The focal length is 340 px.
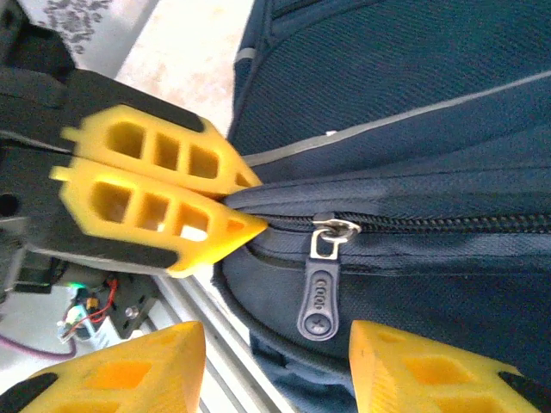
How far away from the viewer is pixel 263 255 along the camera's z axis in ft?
0.43

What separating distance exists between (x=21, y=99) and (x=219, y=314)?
0.26 metres

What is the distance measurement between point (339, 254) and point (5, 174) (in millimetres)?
92

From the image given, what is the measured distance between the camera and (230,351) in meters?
0.30

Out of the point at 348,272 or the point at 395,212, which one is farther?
the point at 348,272

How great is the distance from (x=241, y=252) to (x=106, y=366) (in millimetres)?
74

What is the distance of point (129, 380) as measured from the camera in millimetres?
72

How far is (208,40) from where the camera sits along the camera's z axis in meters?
0.43

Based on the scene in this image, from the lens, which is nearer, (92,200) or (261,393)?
(92,200)

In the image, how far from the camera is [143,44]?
1.730 ft

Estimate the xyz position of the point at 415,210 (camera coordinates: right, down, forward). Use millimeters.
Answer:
(34, 0, 83)

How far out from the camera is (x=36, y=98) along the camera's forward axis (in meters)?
0.09

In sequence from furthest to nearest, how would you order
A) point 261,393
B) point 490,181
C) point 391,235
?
1. point 261,393
2. point 391,235
3. point 490,181

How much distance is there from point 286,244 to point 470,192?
0.201 ft

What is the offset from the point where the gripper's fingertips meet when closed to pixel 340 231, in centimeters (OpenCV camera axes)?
(1.8, -2.9, 0.3)

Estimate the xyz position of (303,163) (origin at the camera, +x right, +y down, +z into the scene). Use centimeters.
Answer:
(1.1, -1.9, 13.9)

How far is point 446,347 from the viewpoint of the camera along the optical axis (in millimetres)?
73

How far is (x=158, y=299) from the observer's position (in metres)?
0.36

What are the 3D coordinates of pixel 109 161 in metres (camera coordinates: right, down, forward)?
(-0.047, -0.014, 0.095)

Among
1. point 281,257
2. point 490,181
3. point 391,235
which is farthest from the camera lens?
point 281,257

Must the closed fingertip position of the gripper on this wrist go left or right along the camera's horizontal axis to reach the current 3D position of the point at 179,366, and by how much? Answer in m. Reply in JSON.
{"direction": "left", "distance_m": 0.021}

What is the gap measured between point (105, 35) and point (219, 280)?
0.60 metres

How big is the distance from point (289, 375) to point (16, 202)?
12.4cm

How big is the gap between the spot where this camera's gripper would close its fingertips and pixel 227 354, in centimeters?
23.0

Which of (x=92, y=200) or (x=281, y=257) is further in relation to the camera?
(x=281, y=257)

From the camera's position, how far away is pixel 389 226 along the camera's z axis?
93mm

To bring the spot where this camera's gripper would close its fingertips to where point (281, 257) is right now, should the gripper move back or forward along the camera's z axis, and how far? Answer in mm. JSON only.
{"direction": "forward", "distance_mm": 31}
